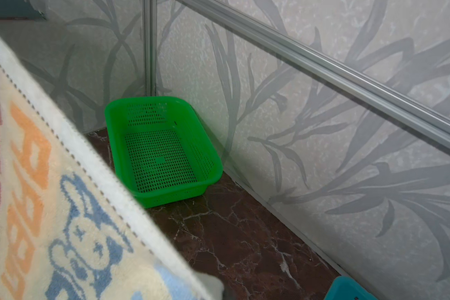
Edge to edge, how wide is the empty green basket in cm?

~26.8 centimetres

